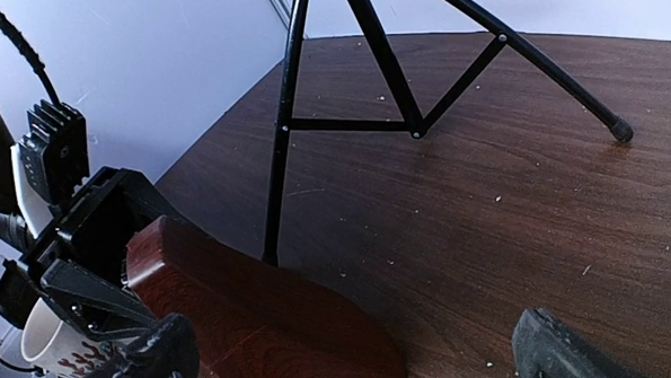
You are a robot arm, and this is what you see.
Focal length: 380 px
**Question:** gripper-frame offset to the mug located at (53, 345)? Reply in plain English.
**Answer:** Head 0.254 m to the left, 0.166 m down and 0.071 m forward.

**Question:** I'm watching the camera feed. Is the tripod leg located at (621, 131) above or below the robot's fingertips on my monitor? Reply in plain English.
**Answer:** The tripod leg located at (621, 131) appears above the robot's fingertips in the image.

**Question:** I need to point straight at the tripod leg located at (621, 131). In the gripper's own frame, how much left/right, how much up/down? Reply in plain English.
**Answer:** Aligning the claw with the tripod leg located at (621, 131) in the tool frame takes 0.247 m to the right and 0.025 m down.

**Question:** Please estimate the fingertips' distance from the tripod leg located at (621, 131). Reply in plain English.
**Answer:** Distance is 0.323 m.

